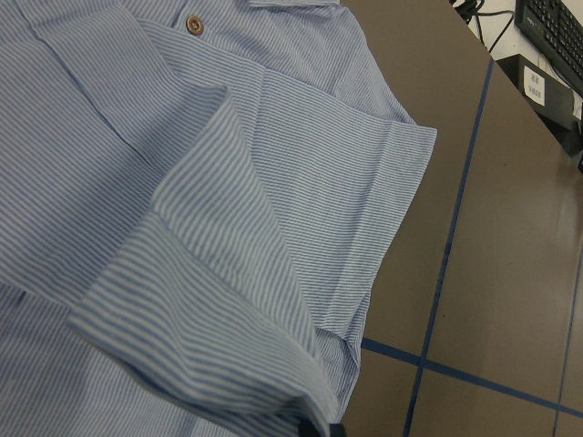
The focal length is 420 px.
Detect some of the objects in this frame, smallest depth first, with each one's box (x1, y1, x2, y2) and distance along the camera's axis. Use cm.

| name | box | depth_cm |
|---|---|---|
| black box | [497, 55, 574, 135] | 77.3 |
| black keyboard | [516, 0, 583, 96] | 86.9 |

